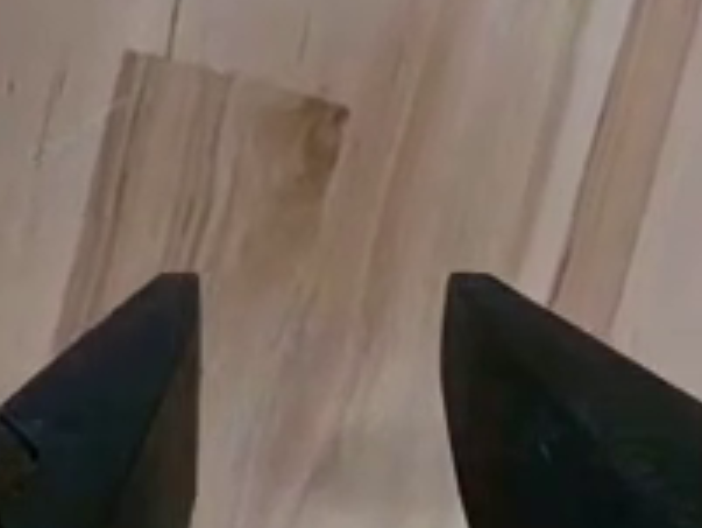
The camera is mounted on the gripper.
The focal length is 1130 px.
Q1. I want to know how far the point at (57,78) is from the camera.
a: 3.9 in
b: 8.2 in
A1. b

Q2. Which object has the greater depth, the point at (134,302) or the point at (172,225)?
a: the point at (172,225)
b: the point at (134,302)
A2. a

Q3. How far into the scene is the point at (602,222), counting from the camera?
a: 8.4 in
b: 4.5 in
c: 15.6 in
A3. a

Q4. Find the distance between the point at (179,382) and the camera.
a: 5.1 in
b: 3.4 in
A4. b

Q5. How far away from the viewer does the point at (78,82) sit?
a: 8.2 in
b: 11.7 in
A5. a

